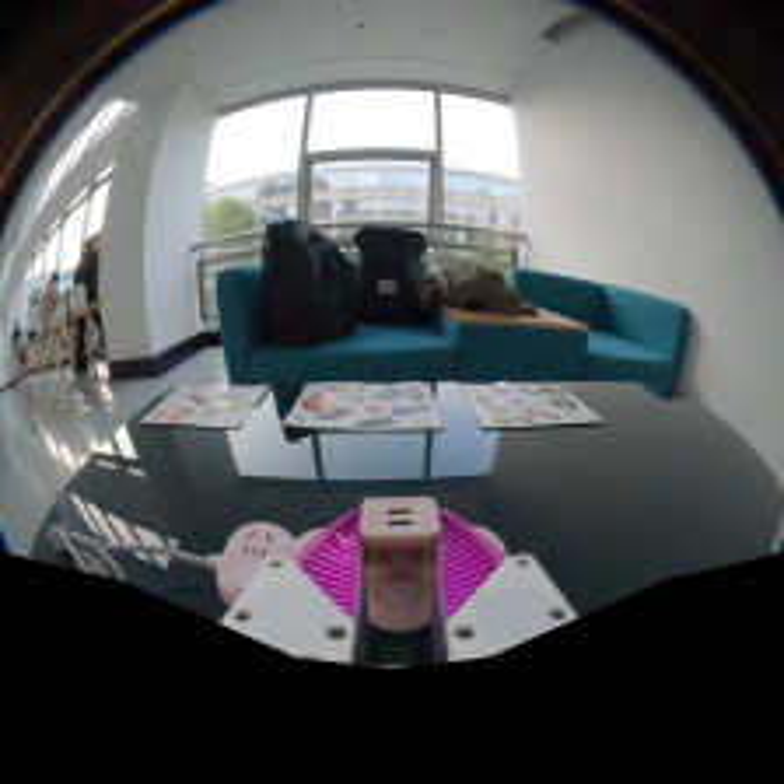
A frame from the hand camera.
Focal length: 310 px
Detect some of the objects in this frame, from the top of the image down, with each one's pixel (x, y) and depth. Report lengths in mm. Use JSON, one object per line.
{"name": "black backpack", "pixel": [390, 274], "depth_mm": 1187}
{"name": "black backpack", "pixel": [309, 288], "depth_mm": 827}
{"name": "brown bag", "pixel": [477, 288], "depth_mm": 902}
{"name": "teal sofa", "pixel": [631, 337], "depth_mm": 1179}
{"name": "wooden side table", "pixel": [547, 344], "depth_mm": 842}
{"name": "teal sofa", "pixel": [421, 351], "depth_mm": 852}
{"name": "white sticker sheet", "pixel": [323, 404], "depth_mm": 454}
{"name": "white sticker sheet", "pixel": [498, 404], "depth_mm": 457}
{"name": "white sticker sheet", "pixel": [190, 404], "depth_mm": 444}
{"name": "pink power strip", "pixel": [250, 544], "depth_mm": 175}

